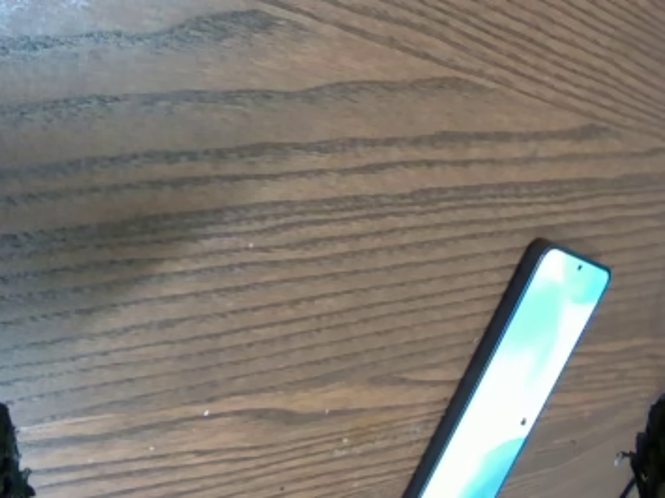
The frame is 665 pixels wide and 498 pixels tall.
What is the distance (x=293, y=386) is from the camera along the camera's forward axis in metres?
0.216

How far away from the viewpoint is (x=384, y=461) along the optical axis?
0.272 meters

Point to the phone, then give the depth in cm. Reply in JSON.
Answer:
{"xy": [512, 380], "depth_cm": 29.7}

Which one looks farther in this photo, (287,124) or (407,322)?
(407,322)

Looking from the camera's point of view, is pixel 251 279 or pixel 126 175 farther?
pixel 251 279

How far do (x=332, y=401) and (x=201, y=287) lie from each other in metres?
0.083

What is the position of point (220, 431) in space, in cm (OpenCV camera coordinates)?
(-3.7, 6.0, 20.3)

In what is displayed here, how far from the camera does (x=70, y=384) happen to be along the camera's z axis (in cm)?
16.2

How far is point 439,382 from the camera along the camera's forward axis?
0.897ft

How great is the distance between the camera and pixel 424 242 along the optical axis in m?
0.228

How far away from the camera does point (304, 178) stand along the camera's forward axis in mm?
182

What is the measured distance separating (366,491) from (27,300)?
18.1cm

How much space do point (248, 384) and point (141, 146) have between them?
91 mm

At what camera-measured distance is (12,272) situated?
0.141 metres

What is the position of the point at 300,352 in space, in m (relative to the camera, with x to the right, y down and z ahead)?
(-0.011, 0.036, 0.211)

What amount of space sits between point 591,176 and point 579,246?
38mm

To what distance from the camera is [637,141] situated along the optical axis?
0.297m

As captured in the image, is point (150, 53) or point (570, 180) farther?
point (570, 180)
